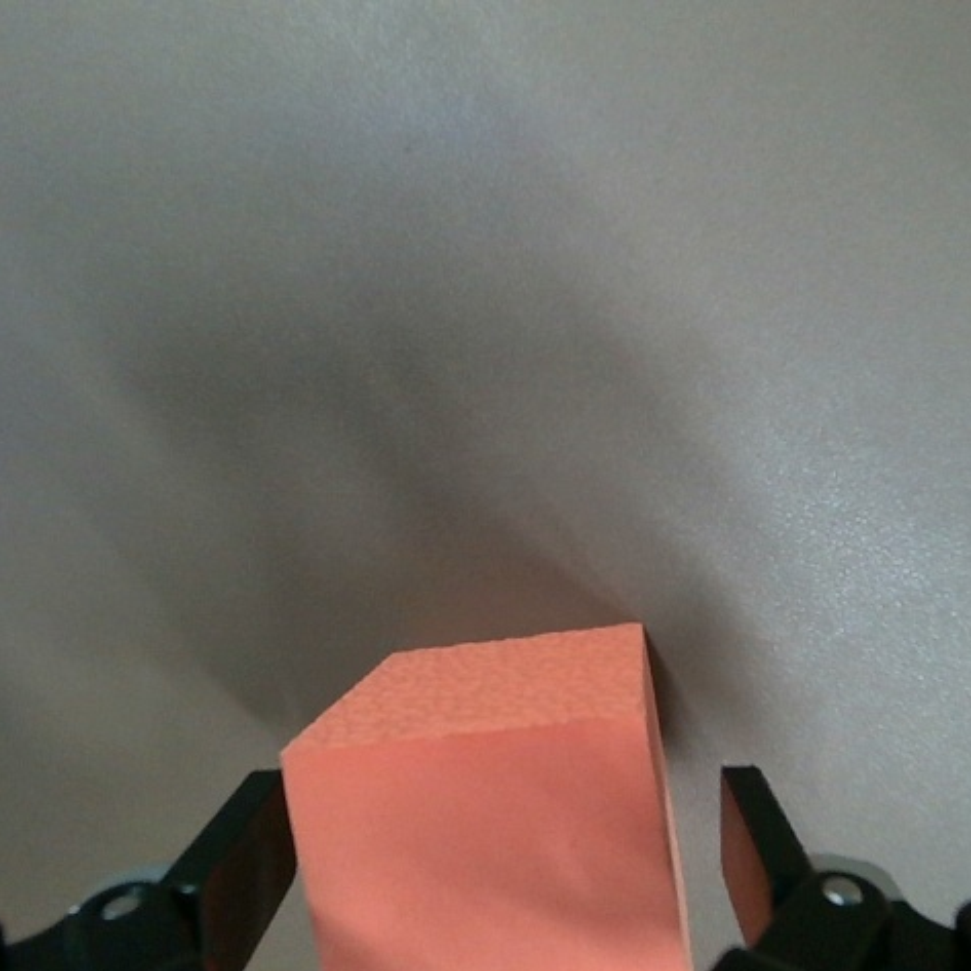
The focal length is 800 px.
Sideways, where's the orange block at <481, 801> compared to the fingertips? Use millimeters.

left by 1 mm

